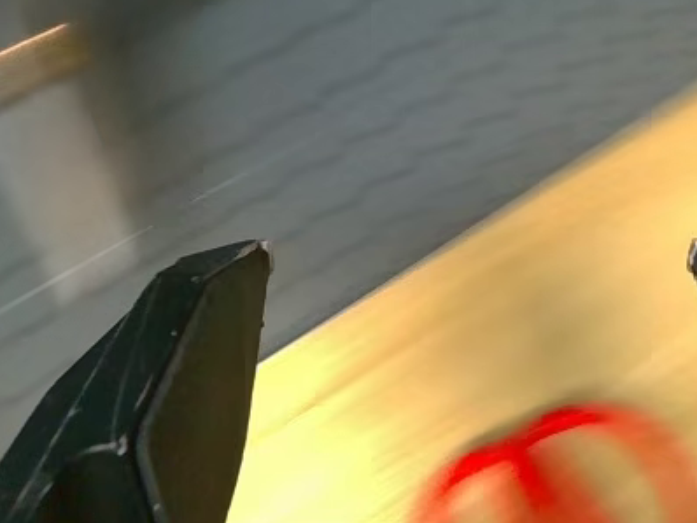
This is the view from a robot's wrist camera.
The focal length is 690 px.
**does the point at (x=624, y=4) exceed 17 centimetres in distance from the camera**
yes

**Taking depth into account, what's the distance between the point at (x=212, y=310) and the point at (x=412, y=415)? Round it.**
Best guess: 20 centimetres.

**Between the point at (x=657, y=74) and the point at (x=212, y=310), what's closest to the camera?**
That would be the point at (x=212, y=310).

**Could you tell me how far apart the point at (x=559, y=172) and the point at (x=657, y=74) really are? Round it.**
Straight line: 6 centimetres.

